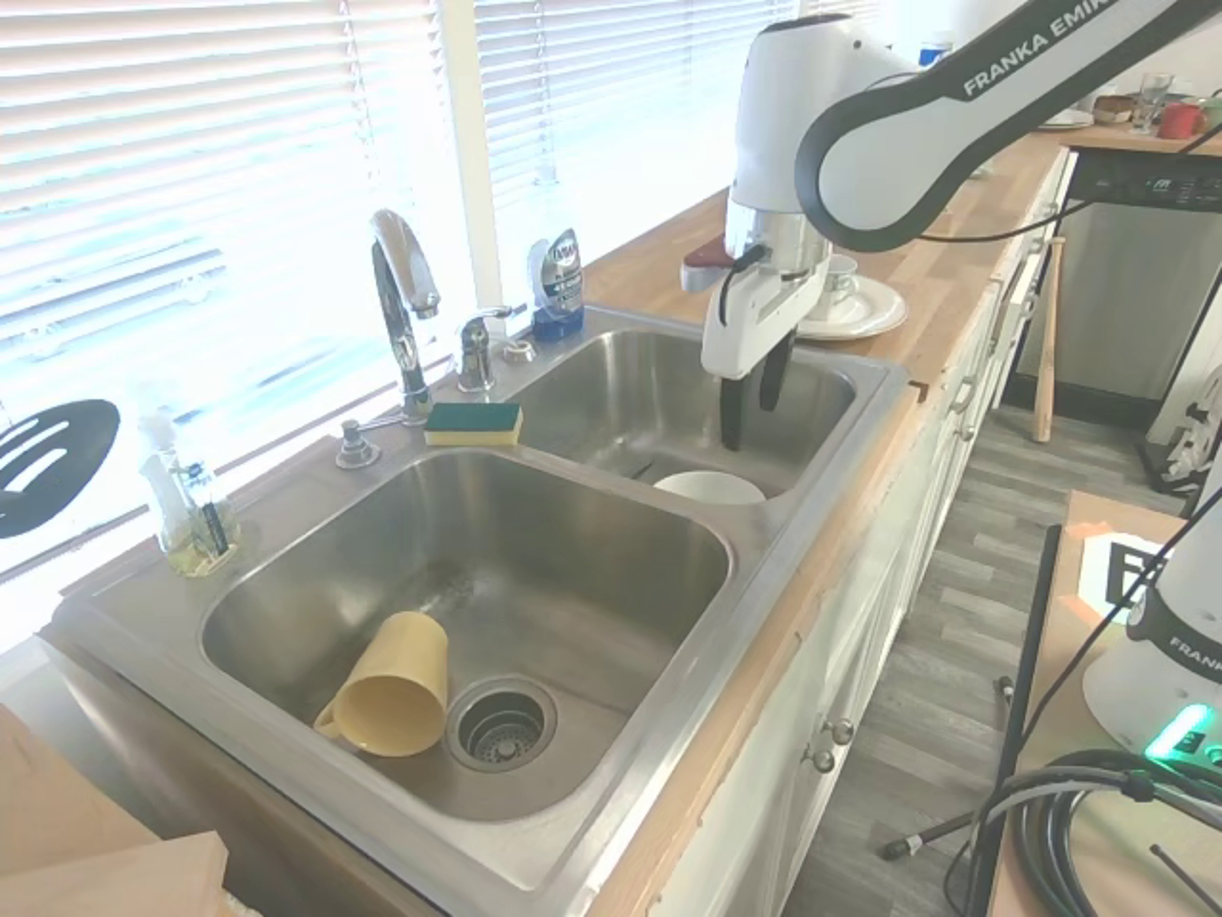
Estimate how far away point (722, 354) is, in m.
0.609
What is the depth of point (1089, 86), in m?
0.418
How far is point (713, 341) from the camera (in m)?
0.609
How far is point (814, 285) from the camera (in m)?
0.720
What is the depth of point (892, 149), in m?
0.456
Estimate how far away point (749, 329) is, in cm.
60.5
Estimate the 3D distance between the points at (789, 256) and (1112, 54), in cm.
24.5
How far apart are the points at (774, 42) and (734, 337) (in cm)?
21.1
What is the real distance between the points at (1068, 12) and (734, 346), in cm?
28.9
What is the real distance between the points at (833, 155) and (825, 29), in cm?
12.2
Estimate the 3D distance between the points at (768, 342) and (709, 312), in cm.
8.1
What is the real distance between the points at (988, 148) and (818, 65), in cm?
15.1
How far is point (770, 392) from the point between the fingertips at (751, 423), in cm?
4.3
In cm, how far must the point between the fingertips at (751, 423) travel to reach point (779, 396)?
4.5
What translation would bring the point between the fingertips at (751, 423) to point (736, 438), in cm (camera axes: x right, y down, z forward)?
-2.2, 1.6, -4.2
